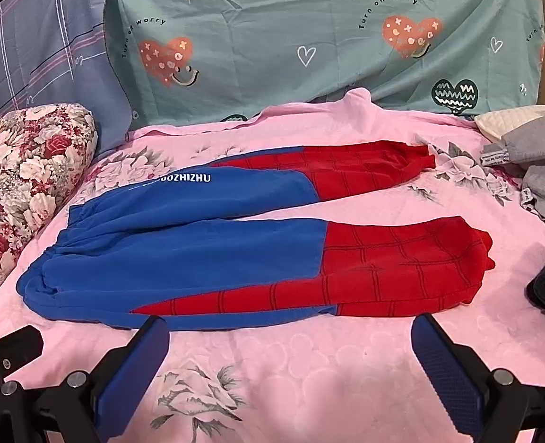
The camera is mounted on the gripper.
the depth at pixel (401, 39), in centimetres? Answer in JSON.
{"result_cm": 54.0}

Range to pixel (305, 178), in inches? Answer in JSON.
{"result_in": 16.9}

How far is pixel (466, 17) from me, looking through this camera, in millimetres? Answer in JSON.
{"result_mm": 489}

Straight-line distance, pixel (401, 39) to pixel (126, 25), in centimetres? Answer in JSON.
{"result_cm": 66.8}

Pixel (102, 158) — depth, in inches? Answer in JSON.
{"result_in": 25.0}

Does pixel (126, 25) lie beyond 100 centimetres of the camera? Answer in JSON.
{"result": false}

